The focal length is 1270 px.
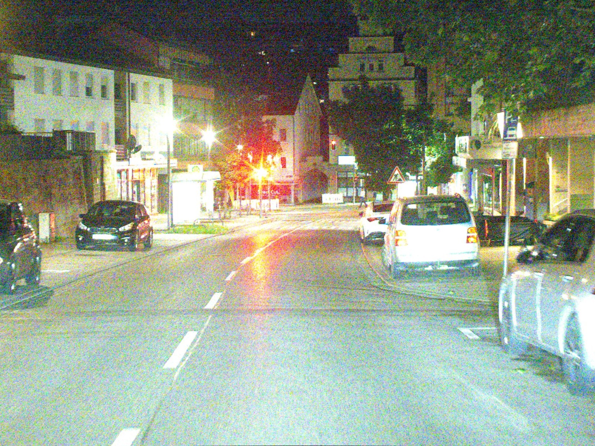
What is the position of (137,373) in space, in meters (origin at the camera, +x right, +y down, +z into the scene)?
(-1.39, 1.30, 11.11)

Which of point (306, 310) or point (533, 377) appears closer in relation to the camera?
point (533, 377)

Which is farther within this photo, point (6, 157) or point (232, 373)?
point (6, 157)

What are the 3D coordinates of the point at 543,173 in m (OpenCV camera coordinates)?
(8.17, -1.64, 42.39)

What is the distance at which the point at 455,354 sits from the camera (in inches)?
495

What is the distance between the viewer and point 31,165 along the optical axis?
39.9 meters

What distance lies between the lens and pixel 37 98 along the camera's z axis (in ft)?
232

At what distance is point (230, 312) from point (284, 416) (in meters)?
7.99

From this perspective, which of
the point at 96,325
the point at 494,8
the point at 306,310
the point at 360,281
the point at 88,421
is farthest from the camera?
the point at 360,281

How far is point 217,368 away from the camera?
451 inches

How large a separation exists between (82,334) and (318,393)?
197 inches

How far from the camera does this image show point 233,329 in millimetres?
14777

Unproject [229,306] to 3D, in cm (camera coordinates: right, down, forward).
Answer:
(-95, 117, 1789)

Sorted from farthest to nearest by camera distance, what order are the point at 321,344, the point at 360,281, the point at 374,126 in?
the point at 374,126, the point at 360,281, the point at 321,344

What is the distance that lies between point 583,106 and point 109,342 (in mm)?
15589

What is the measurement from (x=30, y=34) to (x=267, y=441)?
70828 millimetres

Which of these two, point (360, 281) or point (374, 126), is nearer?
point (360, 281)

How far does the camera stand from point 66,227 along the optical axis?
44.2 meters

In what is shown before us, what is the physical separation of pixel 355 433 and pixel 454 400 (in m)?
1.66

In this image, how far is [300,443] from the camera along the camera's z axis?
7.99 m

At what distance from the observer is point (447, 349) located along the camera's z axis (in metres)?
12.9

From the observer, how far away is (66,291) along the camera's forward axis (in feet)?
70.2

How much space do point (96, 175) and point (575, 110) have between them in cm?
2732
